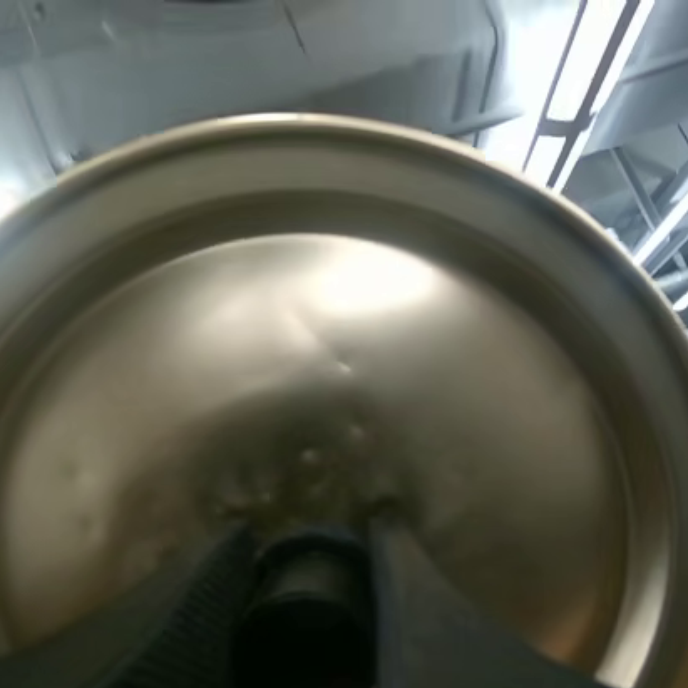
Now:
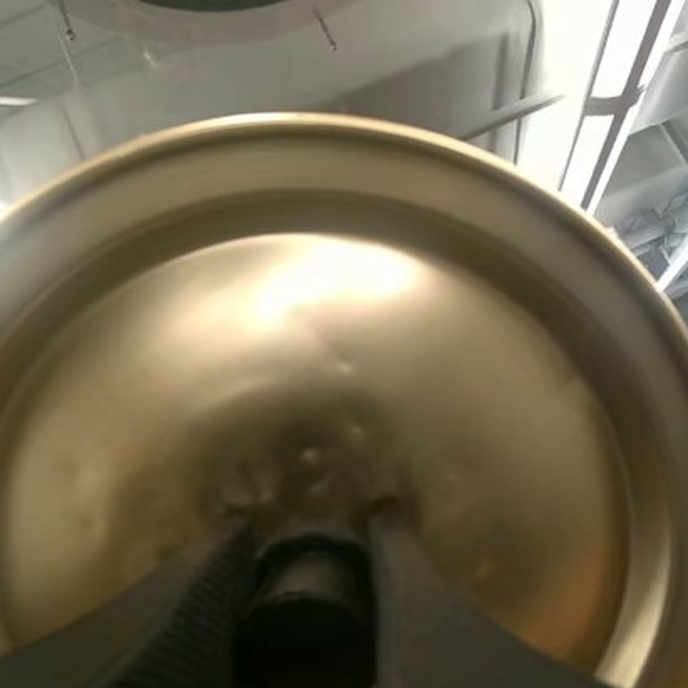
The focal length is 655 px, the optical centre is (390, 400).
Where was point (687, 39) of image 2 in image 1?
[638, 72]
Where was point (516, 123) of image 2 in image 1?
[474, 135]
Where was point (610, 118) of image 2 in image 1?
[562, 139]
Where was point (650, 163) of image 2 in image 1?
[598, 185]
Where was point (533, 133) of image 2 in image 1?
[490, 146]
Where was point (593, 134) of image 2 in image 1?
[545, 153]
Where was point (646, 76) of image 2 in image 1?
[598, 103]
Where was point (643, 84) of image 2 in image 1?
[595, 111]
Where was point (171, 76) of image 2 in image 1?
[136, 57]
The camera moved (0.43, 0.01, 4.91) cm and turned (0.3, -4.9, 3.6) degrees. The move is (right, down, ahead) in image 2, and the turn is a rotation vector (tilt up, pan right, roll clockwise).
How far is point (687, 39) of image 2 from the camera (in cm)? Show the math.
In image 1: (638, 72)
Lens distortion: small
Without the rotation = (638, 72) rotated by (-0.3, 4.9, -3.6) degrees = (681, 47)
Disparity in y = 47 − 39 = 8 px, too small to triangulate
Depth ≈ 196.1 cm
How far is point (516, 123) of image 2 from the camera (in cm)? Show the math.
In image 1: (474, 135)
Lens distortion: small
Without the rotation = (474, 135) rotated by (-0.3, 4.9, -3.6) degrees = (514, 129)
Disparity in y = 129 − 123 = 6 px, too small to triangulate
Depth ≈ 208.5 cm
